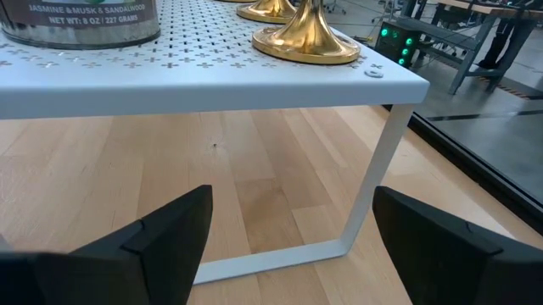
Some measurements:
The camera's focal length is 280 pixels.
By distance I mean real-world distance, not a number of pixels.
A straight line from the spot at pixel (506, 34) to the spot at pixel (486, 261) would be 4075 mm long.
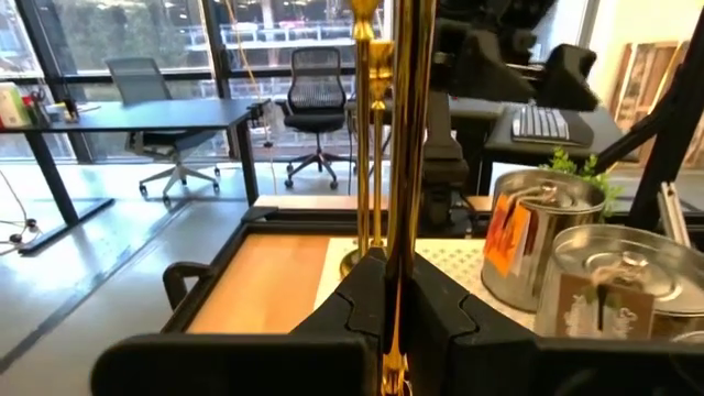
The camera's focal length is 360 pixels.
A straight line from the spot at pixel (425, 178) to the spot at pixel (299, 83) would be 2730 mm long.
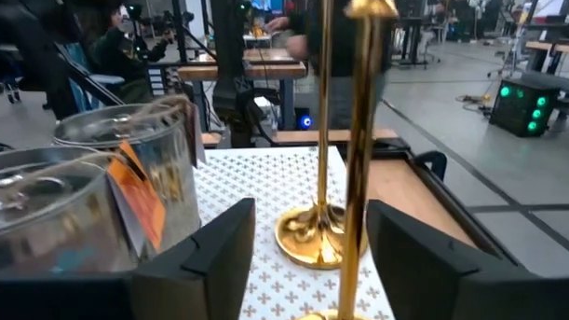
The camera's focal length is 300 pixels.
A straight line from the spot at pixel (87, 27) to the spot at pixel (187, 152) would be 267 mm long.
